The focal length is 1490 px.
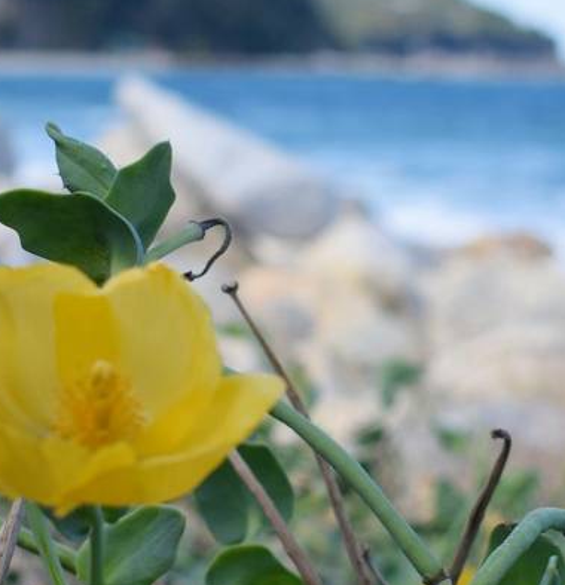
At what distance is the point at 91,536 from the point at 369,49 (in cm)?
4235

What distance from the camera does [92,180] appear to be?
38cm

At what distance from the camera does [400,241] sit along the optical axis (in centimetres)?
992

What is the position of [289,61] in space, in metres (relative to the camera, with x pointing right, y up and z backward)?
(0.20, 6.32, -41.30)

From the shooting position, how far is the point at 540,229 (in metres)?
13.8

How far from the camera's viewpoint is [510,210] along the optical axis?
14.8 metres

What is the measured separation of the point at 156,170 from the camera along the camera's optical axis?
1.17 ft

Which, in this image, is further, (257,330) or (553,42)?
(553,42)

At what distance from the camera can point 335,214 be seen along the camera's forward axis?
9117 millimetres

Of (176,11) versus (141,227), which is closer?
(141,227)

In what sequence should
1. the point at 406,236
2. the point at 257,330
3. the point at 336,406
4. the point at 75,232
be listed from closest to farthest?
1. the point at 75,232
2. the point at 257,330
3. the point at 336,406
4. the point at 406,236

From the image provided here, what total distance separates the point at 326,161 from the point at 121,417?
65.1ft

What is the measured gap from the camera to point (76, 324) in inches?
11.7

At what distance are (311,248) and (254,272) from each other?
1464 mm

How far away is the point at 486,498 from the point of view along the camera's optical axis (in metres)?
0.39

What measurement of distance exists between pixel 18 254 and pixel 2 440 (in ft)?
15.7

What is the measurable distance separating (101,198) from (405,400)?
8.51ft

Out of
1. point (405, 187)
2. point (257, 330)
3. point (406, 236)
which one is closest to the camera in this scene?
point (257, 330)

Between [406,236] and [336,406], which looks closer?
[336,406]

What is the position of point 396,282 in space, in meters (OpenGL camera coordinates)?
(0.50, 0.04, -6.52)

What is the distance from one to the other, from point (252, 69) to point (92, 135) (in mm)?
23919

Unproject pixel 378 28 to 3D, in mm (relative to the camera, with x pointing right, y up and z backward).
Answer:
(2699, 7376, -42150)

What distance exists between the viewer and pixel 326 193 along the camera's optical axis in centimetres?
917
